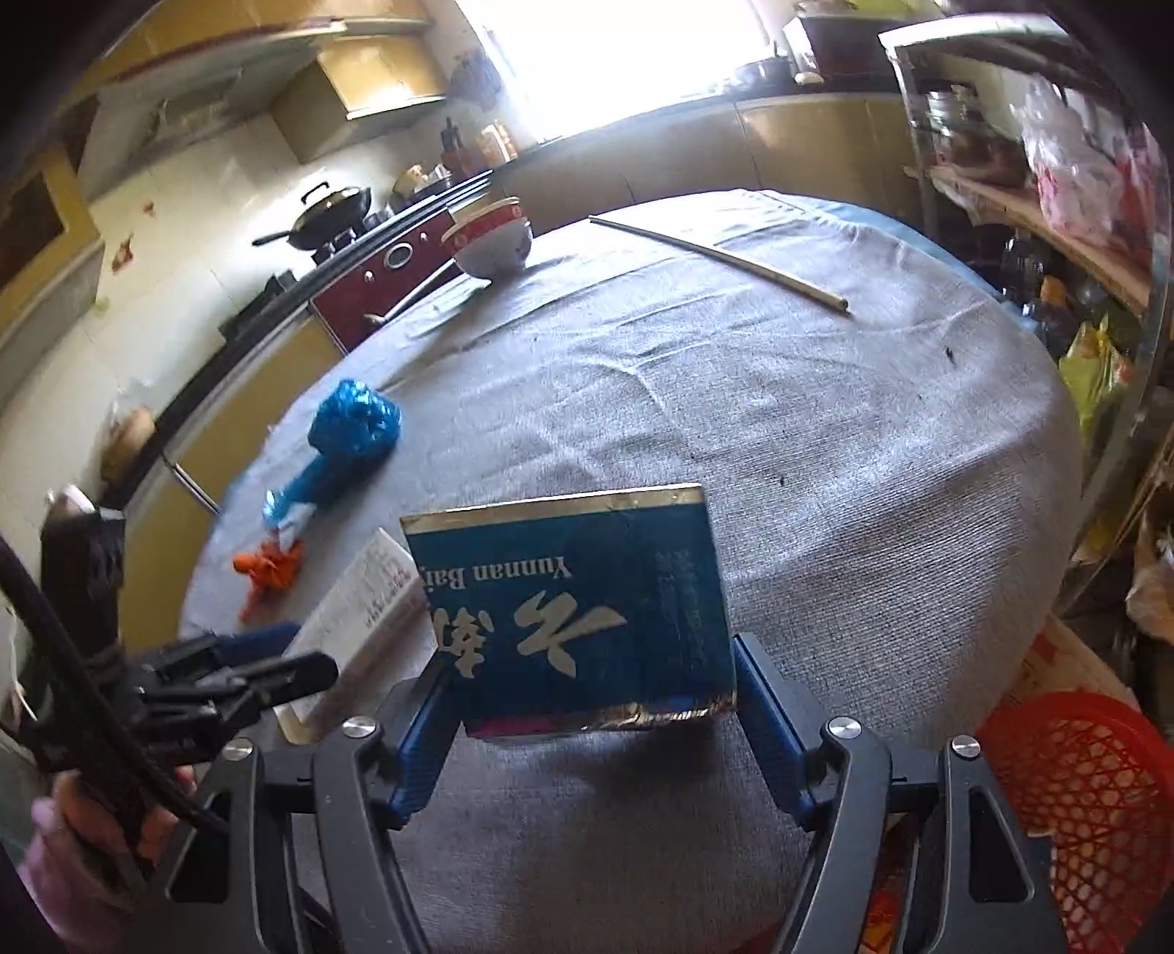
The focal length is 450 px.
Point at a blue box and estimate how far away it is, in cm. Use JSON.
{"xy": [573, 610], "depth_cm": 9.4}
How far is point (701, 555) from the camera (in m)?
0.096
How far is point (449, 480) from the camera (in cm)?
26.1
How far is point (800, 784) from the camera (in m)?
0.062
